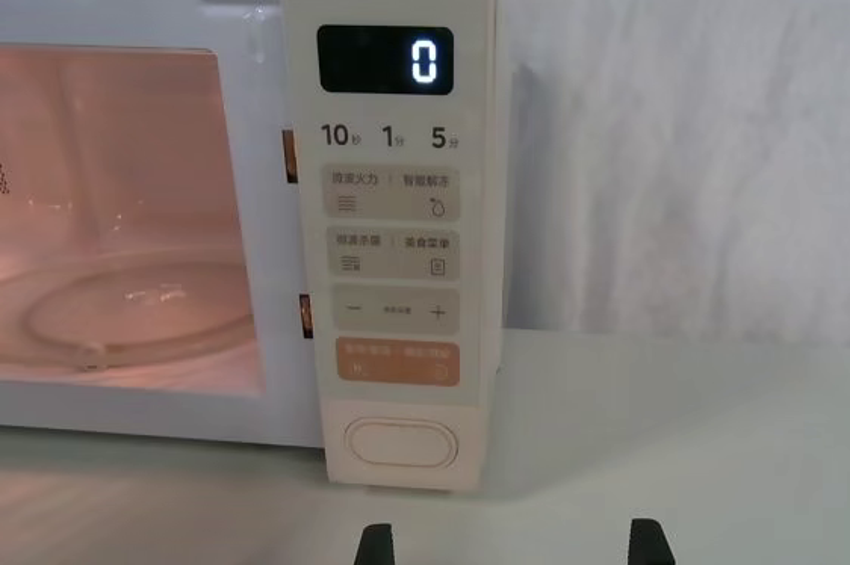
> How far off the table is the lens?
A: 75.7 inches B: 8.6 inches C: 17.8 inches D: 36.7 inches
B
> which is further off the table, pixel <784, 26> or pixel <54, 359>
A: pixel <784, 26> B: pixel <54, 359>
A
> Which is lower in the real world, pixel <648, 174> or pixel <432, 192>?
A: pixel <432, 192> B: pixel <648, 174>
B
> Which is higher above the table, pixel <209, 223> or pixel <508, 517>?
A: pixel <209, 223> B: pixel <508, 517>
A
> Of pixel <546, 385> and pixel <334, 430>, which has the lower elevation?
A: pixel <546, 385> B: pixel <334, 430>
A
